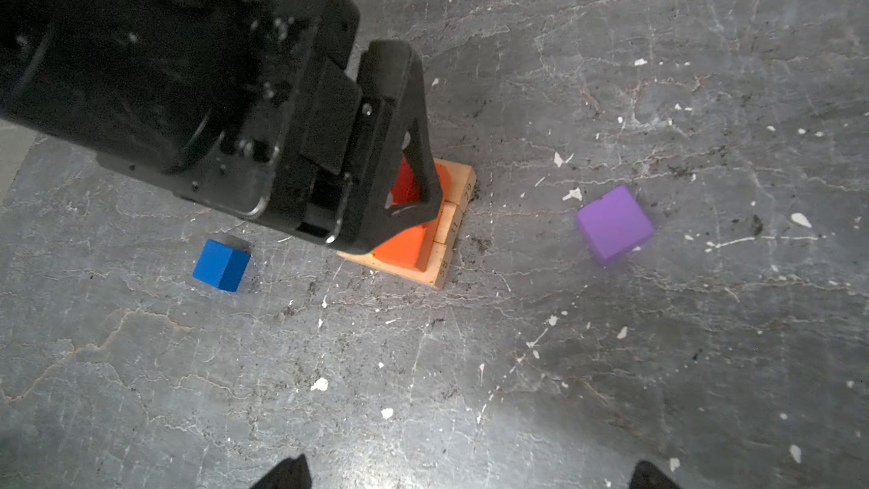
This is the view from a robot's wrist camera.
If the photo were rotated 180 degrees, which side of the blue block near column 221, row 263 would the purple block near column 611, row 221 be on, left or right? Left
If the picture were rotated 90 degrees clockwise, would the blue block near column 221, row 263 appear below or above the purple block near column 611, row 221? Above
